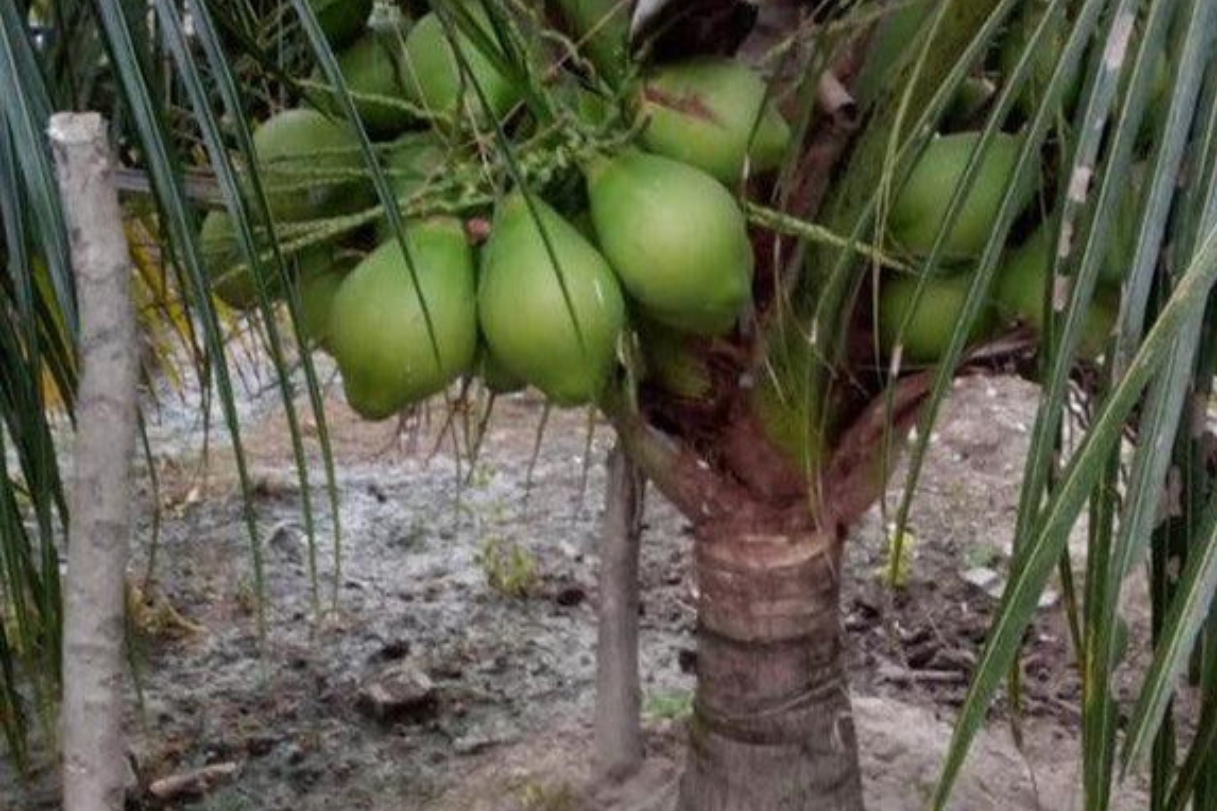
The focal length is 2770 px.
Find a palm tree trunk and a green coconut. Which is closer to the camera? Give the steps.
Palm tree trunk: pixel (772, 718), depth ≈ 364.3 cm
Green coconut: pixel (406, 319), depth ≈ 285.3 cm
Compare the depths: 285.3 < 364.3
Closer to the camera: green coconut
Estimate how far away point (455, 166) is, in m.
2.941
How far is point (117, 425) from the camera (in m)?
2.160
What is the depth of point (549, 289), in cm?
282.3
